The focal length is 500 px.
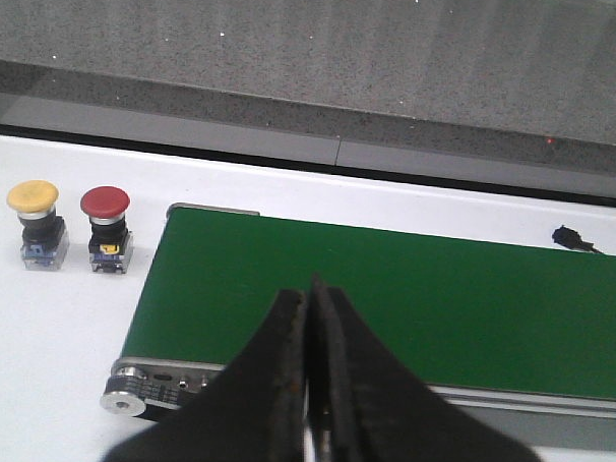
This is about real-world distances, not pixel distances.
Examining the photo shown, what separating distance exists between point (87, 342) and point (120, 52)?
1.118 ft

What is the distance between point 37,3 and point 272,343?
72.1 centimetres

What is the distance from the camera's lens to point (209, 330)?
13.74 inches

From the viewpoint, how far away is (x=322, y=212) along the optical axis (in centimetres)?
56.2

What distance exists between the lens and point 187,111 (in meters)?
0.562

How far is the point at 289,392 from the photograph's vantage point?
75mm

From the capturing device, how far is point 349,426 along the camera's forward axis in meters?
0.070

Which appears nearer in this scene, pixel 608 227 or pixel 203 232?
pixel 203 232

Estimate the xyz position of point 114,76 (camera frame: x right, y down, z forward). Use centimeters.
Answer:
(-20.8, -16.6, 53.2)

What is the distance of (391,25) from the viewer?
762 mm

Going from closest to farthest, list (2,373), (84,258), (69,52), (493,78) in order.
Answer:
(2,373), (84,258), (69,52), (493,78)

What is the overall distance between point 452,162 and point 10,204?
1.543ft

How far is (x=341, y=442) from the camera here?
0.072 m

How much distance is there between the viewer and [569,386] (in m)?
0.359

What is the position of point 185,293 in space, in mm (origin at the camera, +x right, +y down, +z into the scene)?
(-90, 46, 368)

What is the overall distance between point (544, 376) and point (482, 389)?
51 mm

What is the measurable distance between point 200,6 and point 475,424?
753 millimetres

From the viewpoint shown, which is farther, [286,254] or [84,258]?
[84,258]

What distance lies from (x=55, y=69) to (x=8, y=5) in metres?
0.184

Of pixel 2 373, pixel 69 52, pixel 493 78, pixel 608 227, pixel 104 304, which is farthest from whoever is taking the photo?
pixel 493 78

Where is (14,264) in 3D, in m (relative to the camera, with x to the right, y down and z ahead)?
(-0.261, 0.029, 0.450)

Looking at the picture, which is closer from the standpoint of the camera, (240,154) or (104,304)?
(104,304)

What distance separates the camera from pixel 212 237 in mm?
414
